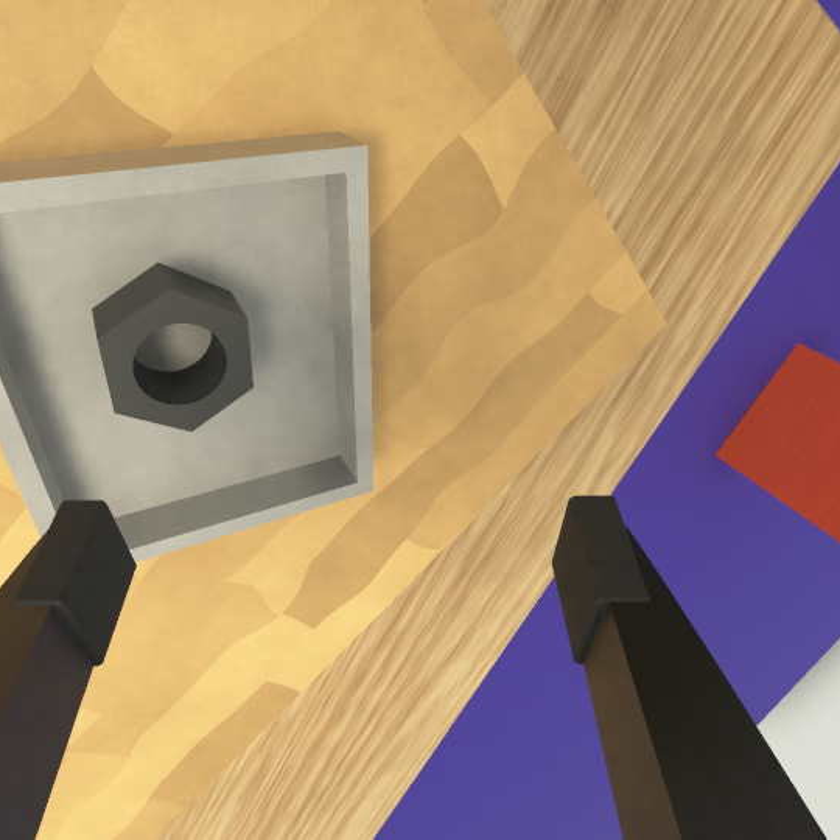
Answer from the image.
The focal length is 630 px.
The horizontal offset in the image from the tool tip to the tray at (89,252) is 3 inches to the left.
From the hand's current position, the point at (33,439) is to the left.
The side offset from the fingertips to the point at (156,316) works out to 2 inches to the left.
Measured left/right from the fingertips, the nut sits 2 inches to the left.
